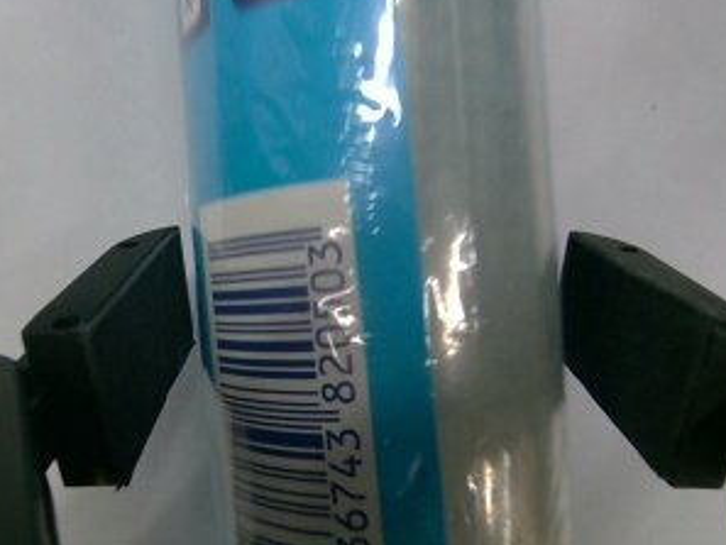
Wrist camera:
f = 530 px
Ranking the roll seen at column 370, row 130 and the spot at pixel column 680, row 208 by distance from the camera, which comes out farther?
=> spot at pixel column 680, row 208
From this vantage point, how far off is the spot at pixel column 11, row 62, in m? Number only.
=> 0.111
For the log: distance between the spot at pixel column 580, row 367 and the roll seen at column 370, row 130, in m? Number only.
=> 0.061
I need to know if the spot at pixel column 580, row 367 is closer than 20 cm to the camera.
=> Yep.
